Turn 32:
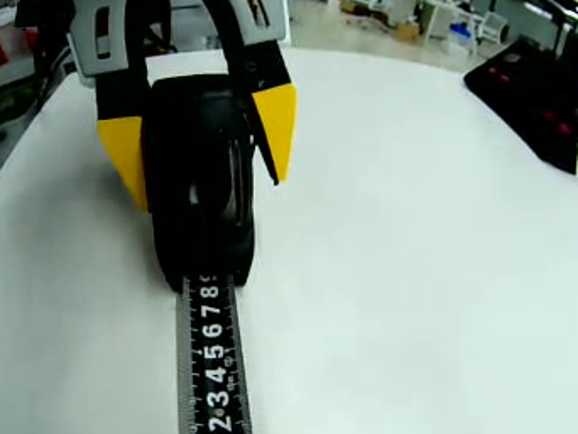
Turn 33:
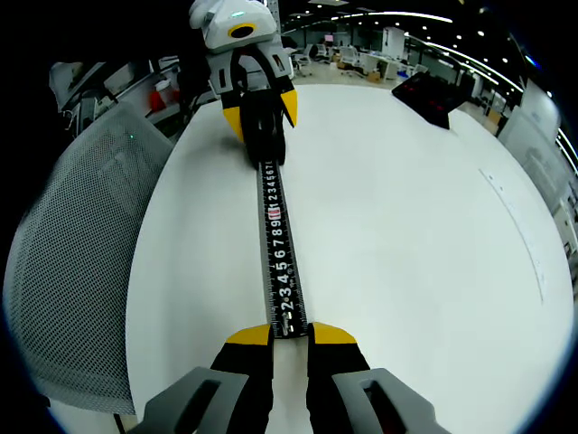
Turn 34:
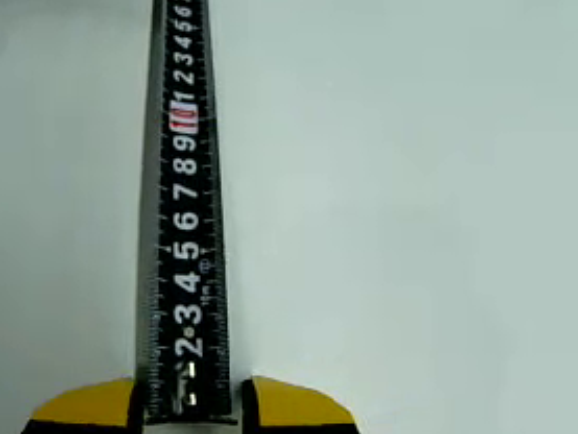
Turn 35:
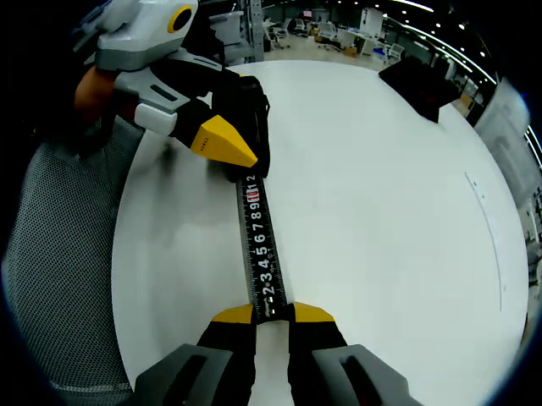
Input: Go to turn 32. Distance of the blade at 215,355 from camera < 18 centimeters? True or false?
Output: True
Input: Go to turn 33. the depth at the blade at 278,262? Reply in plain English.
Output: The distance from the camera to the blade at 278,262 is 14.4 centimeters.
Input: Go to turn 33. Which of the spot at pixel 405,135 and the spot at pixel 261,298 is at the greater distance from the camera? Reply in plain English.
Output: Comparing the spot at pixel 405,135 with the spot at pixel 261,298, the object at greater depth is the spot at pixel 405,135.
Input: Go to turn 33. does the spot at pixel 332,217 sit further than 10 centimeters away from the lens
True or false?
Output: True
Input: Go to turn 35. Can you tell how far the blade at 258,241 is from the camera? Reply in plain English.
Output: Looking through the camera, the blade at 258,241 is about 12.8 centimeters away.
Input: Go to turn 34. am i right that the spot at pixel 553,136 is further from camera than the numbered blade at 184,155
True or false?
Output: True
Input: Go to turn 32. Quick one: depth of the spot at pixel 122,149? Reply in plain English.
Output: The distance from the camera to the spot at pixel 122,149 is 15.0 centimeters.
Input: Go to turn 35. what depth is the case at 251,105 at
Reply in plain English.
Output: The photo places the case at 251,105 at a depth of 12.7 centimeters.
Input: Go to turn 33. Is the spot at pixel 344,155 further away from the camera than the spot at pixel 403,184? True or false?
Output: True
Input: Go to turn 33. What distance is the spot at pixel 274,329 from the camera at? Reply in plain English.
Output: Looking through the camera, the spot at pixel 274,329 is about 11.3 centimeters away.
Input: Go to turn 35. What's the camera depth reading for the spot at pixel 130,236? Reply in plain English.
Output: The camera sees the spot at pixel 130,236 at a depth of 14.8 centimeters.
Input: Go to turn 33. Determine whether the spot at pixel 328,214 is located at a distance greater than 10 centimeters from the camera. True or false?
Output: True
